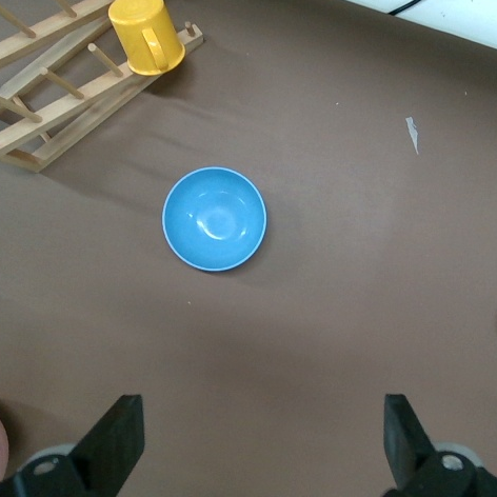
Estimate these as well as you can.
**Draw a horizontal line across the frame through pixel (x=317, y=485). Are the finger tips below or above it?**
The finger tips appear above pixel (x=317, y=485) in the frame.

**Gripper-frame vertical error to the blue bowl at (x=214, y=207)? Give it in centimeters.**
Move 8.4 cm up.

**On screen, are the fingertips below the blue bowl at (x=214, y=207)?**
Yes.

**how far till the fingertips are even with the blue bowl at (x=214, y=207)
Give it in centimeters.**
About 40.9 cm, forward only.

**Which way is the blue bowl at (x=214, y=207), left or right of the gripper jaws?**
I'd say left.

